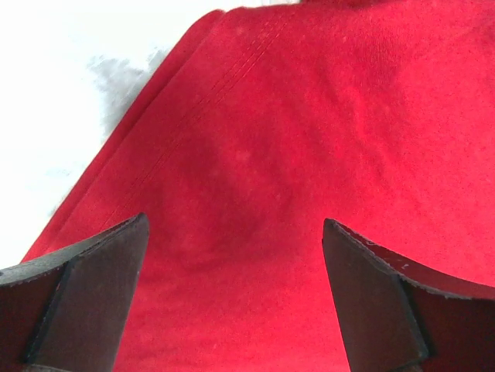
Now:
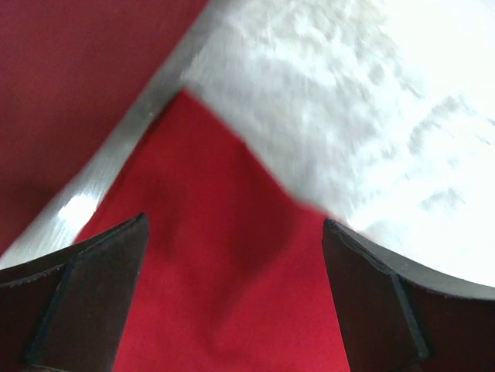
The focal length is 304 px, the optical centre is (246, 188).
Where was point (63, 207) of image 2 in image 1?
out of view
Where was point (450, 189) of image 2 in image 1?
out of view
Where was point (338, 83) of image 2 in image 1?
out of view
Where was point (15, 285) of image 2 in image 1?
on the gripper
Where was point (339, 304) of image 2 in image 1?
on the gripper
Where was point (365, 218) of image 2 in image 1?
out of view
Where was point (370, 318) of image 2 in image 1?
on the gripper
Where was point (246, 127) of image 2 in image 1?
out of view
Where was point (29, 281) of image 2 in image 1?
on the gripper
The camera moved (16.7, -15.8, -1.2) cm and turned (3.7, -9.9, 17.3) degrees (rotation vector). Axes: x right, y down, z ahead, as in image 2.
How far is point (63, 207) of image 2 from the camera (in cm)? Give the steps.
Match in image 1: out of view, so can't triangulate
Depth by eye ~ 15.7 cm
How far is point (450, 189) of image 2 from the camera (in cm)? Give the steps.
Match in image 1: out of view, so can't triangulate
Depth by eye ~ 20.9 cm
